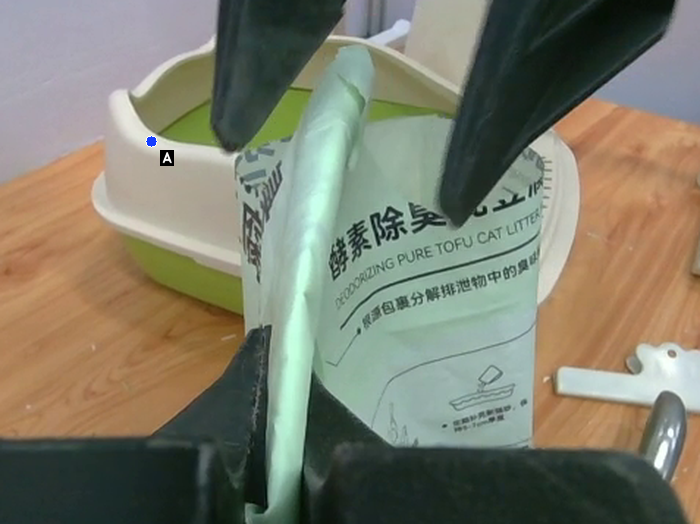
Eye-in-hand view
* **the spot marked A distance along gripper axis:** 0.237 meters.
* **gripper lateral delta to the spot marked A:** 0.091 meters to the left.
